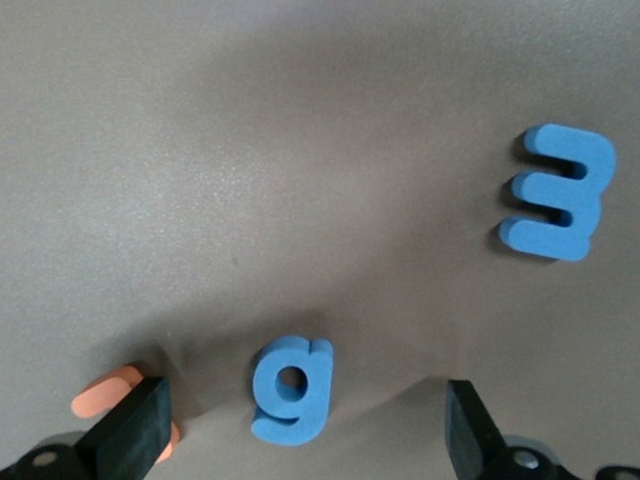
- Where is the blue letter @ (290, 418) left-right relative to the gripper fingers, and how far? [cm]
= 0.5 left
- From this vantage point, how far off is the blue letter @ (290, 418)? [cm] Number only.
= 14.7
